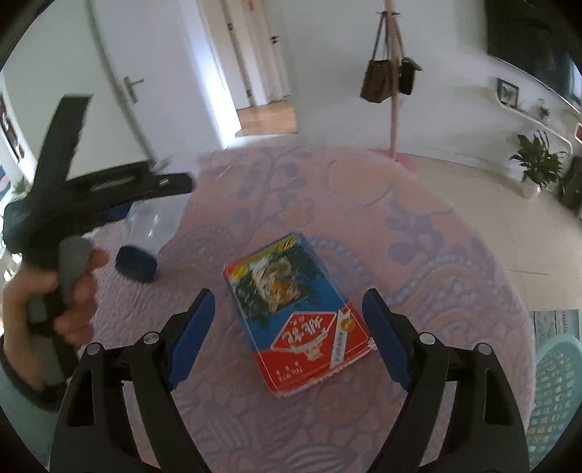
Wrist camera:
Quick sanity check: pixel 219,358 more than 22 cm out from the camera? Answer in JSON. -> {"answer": false}
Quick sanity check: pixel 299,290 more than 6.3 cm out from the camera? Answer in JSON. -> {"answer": true}
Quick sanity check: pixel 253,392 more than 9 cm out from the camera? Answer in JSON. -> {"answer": true}
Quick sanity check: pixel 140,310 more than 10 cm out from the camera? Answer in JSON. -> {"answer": true}
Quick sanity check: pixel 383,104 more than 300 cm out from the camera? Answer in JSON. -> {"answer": false}
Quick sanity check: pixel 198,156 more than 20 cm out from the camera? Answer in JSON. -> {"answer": true}
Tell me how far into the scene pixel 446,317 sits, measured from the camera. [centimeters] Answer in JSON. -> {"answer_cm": 11}
